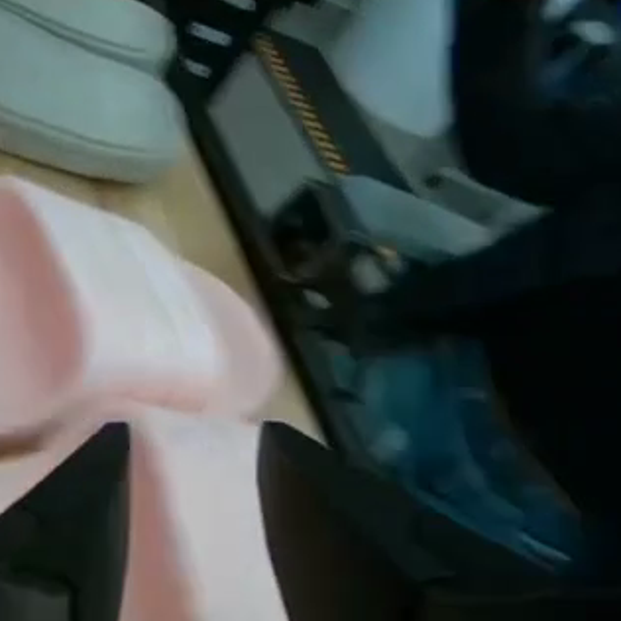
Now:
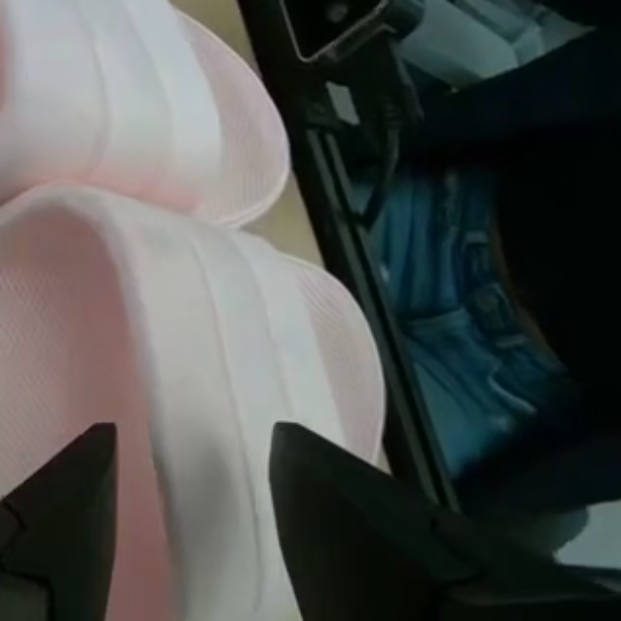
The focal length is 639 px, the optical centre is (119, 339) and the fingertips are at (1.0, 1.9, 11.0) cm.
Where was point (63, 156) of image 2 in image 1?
[115, 383]
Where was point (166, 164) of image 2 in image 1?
[181, 379]
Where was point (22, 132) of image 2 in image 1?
[91, 372]
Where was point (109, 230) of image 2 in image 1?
[145, 429]
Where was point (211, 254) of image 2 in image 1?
[213, 441]
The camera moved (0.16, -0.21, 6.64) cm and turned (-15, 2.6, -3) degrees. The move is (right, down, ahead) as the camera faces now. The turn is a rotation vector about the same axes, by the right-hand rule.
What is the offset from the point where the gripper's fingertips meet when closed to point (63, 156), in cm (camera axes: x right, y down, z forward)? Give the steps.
In image 1: (115, 383)
Lens distortion: small
With the camera's turn undone = (115, 383) rotated by (15, -2.6, 3) degrees = (88, 213)
Parallax in y = 213 - 156 = 57 px
Pixels from centre = 213 - 339 = -126 px
Depth = (focal length × move down - pixels from centre × move ahead) / parallax = (639 × (-0.21) - (-126) × 6.64) / 57 = (-134.19 - (-836.64)) / 57 = 702.45 / 57 = 12.3 cm
Right of the camera = (x - centre x) × depth / focal length = (63 - 119) × 12.3 / 639 = -1.1 cm
Down from the camera = (y - centre y) × depth / focal length = (156 - 339) × 12.3 / 639 = -3.5 cm
Offset = (right, down, depth) - fingertips = (-1.1, -3.5, 12.3) - (1.0, 1.9, 11.0) = (-2.1, -5.4, 1.3) cm
Between the fingers? no
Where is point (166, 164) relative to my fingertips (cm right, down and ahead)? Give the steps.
In image 1: (181, 379)
Lens distortion: small
With the camera's turn undone = (181, 379) rotated by (15, -2.6, 3) degrees = (155, 213)
Parallax in y = 213 - 164 = 49 px
Pixels from centre = 213 - 339 = -126 px
Depth = (focal length × move down - pixels from centre × move ahead) / parallax = (639 × (-0.21) - (-126) × 6.64) / 49 = (-134.19 - (-836.64)) / 49 = 702.45 / 49 = 14.3 cm
Right of the camera = (x - centre x) × depth / focal length = (166 - 119) × 14.3 / 639 = 1.1 cm
Down from the camera = (y - centre y) × depth / focal length = (164 - 339) × 14.3 / 639 = -3.9 cm
Offset = (right, down, depth) - fingertips = (1.1, -3.9, 14.3) - (1.0, 1.9, 11.0) = (0.1, -5.8, 3.3) cm
Between the fingers? no
